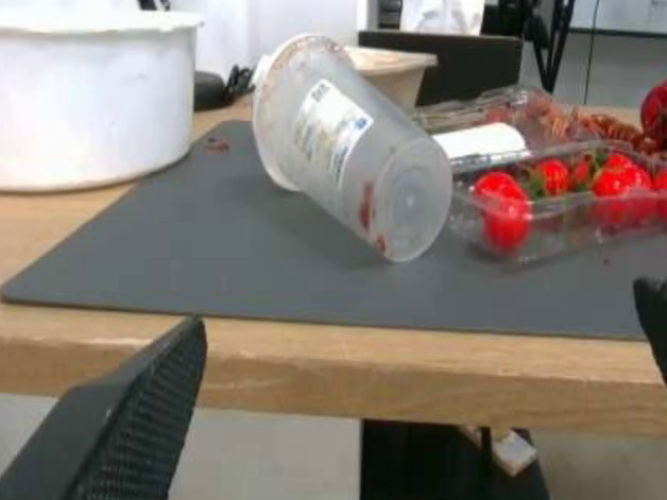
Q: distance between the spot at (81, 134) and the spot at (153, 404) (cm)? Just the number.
36.4

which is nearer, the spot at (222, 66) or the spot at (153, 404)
spot at (153, 404)

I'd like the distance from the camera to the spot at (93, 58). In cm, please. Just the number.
38.9

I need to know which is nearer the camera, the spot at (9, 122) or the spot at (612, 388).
spot at (612, 388)

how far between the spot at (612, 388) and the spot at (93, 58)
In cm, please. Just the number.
37.5

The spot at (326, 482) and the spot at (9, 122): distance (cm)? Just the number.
82.8

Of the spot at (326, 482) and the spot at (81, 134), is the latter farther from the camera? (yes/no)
no

